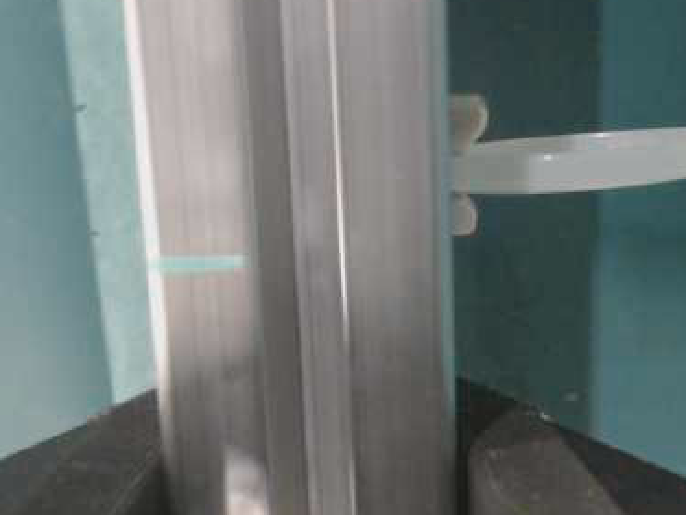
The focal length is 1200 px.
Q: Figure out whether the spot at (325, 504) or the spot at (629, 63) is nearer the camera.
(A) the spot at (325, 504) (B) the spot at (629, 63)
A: A
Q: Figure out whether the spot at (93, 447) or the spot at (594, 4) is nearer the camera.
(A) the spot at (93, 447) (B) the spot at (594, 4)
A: A
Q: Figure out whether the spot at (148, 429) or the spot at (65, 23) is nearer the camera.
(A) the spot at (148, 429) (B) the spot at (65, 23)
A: A
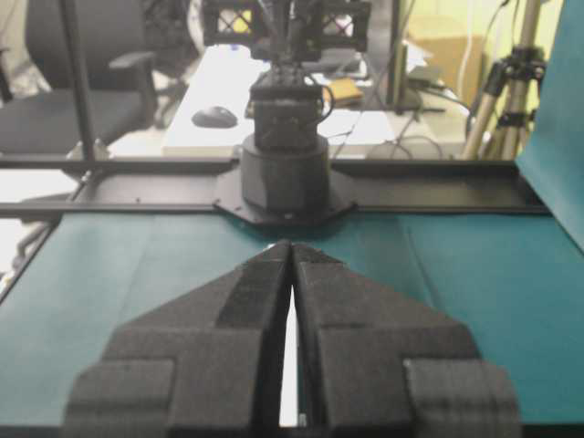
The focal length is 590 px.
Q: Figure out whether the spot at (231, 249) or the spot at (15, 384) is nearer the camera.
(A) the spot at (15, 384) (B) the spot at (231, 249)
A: A
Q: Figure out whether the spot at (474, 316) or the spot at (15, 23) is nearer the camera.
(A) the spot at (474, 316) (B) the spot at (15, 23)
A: A
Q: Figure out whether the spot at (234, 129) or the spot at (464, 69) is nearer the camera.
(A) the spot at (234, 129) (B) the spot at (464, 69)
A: A
